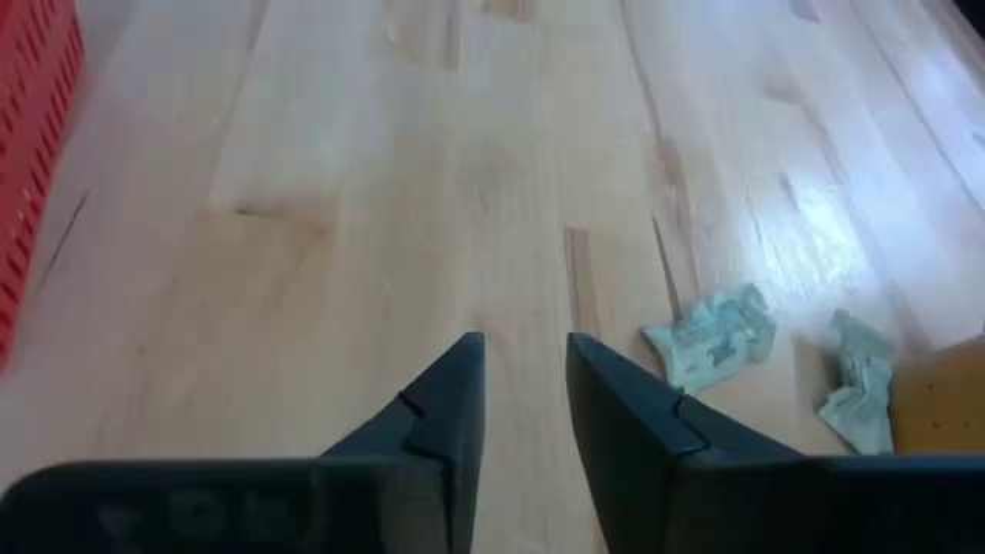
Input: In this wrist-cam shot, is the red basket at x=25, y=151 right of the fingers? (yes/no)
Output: no
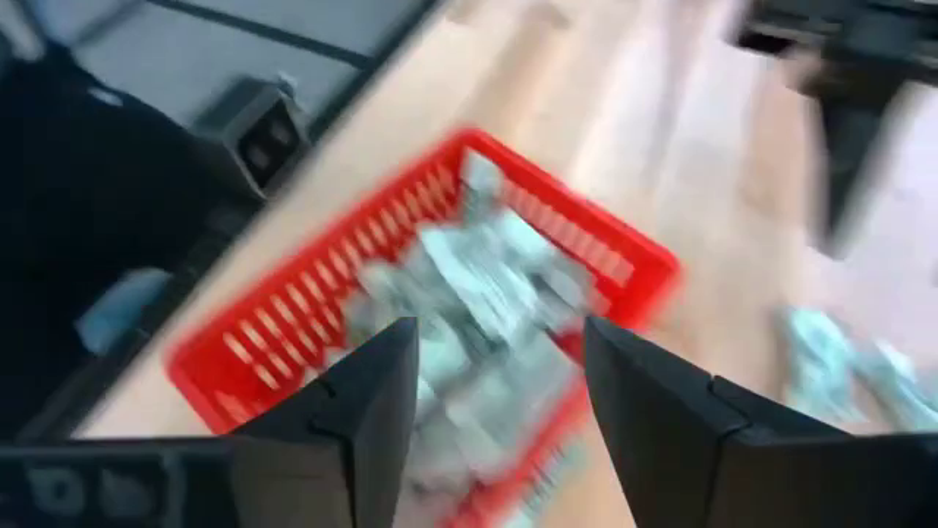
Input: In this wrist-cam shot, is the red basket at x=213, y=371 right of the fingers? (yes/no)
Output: no
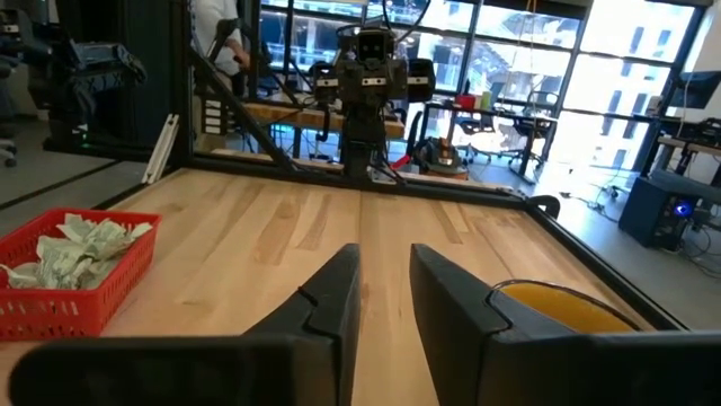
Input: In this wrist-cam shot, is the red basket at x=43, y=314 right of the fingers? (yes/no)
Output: no
